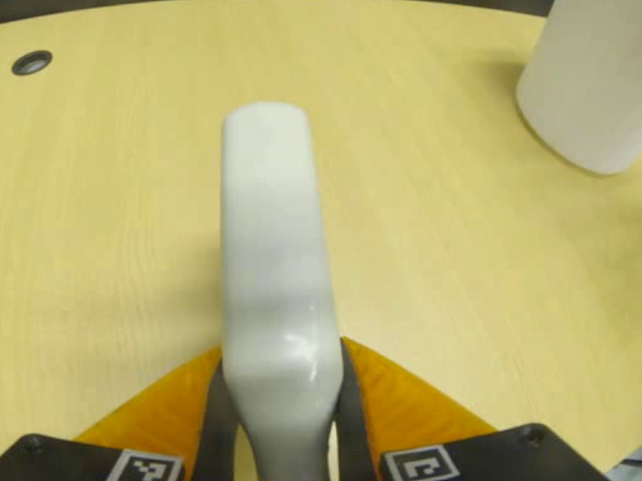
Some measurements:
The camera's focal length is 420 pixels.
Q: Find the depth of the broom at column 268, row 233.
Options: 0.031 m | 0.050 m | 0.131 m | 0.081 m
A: 0.131 m
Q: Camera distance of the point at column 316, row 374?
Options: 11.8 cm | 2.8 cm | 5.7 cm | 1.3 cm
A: 11.8 cm
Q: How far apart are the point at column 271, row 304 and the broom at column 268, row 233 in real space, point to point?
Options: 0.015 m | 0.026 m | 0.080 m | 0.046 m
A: 0.026 m
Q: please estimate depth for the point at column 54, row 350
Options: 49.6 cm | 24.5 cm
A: 24.5 cm
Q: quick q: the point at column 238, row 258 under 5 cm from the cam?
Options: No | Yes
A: No
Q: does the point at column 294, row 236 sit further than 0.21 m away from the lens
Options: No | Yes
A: No
